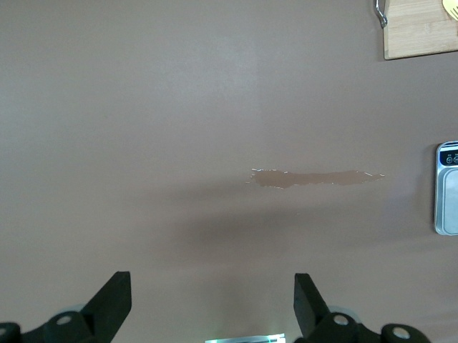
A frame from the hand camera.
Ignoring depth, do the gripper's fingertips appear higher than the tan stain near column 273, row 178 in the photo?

No.

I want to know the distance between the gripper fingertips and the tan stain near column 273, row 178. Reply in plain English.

Looks like 17.3 in.

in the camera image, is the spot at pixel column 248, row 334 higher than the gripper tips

No.

